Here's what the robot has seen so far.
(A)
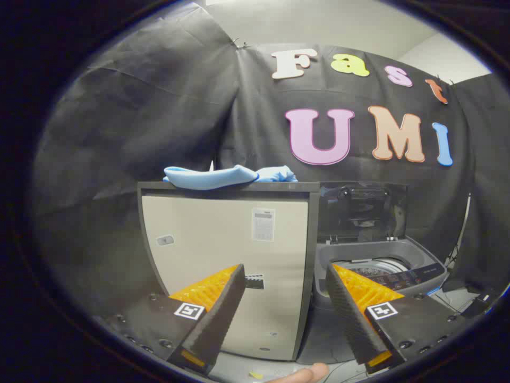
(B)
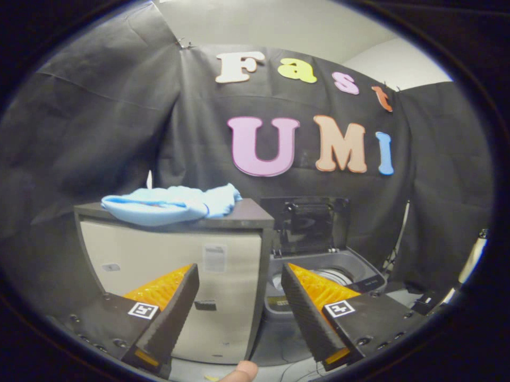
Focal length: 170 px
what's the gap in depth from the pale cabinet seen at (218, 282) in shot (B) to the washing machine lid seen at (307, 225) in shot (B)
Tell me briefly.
Something like 32.7 centimeters.

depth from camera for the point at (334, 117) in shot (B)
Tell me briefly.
Roughly 74.9 centimeters.

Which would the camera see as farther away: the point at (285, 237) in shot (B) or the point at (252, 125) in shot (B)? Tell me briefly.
That's the point at (252, 125) in shot (B).

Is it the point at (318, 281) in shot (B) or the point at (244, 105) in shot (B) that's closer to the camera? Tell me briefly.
The point at (318, 281) in shot (B), I think.

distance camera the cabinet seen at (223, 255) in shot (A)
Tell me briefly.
Maybe 28.1 centimeters.

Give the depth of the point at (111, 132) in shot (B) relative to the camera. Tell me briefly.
Looks like 35.1 centimeters.

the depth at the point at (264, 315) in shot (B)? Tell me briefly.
It's about 30.2 centimeters away.

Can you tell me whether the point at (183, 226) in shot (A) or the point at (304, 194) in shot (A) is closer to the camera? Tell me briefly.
The point at (304, 194) in shot (A) is closest.

